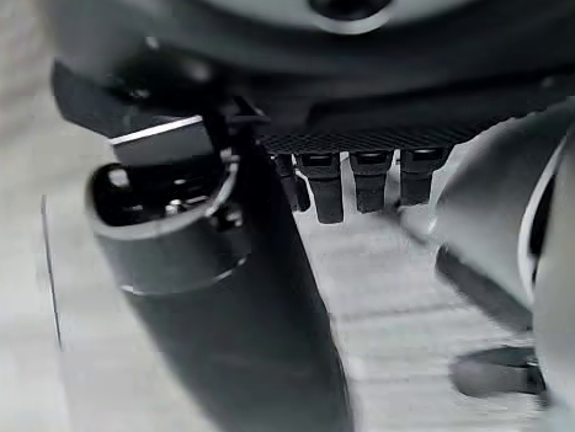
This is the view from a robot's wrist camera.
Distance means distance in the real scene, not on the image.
distance from point [324, 140] to point [517, 220] is roughly 7cm
distance from point [291, 138] to point [562, 348] is roughly 7cm
distance from point [477, 128] to point [553, 138] is roughly 5cm
Judging by eye, point [324, 140] is 7cm from the camera.
